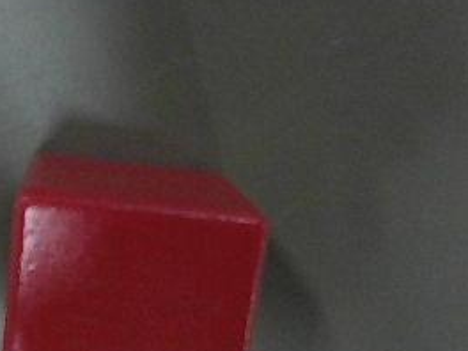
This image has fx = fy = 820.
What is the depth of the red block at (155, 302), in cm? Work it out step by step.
Real span ~ 4.7 cm
Edges: (8, 286), (252, 313)
Span in the image = sqrt((252 - 8)**2 + (313 - 286)**2) = 245 px
Distance from the camera = focal length * real span / span in the image = 820 * 4.7 / 245 = 15.7 cm
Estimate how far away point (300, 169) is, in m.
0.206
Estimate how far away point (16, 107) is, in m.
0.198
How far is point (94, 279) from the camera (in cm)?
15.7
